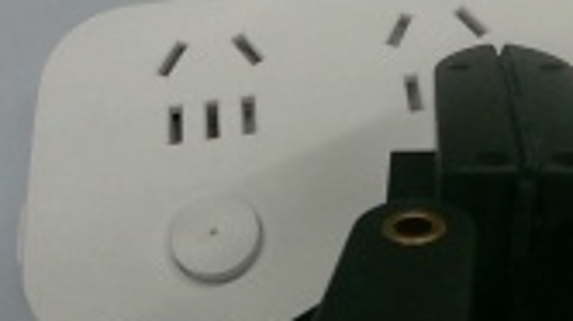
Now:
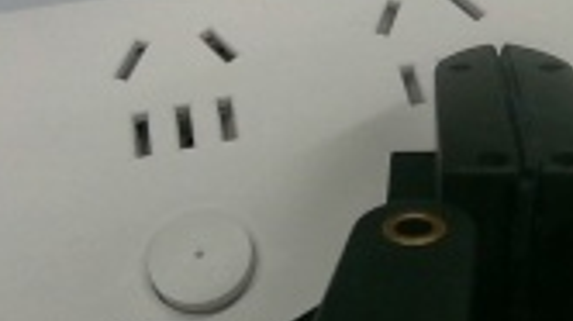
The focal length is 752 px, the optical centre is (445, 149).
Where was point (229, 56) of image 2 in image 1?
out of view
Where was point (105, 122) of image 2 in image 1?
out of view
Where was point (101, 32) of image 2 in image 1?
out of view
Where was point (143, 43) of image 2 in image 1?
out of view
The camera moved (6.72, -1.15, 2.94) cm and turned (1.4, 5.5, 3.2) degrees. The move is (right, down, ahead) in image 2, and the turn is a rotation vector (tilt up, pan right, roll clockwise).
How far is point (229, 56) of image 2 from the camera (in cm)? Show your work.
In image 1: out of view, so can't triangulate
Estimated depth ≈ 12.3 cm
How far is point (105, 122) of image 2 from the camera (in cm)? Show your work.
In image 1: out of view, so can't triangulate
Estimated depth ≈ 11.3 cm
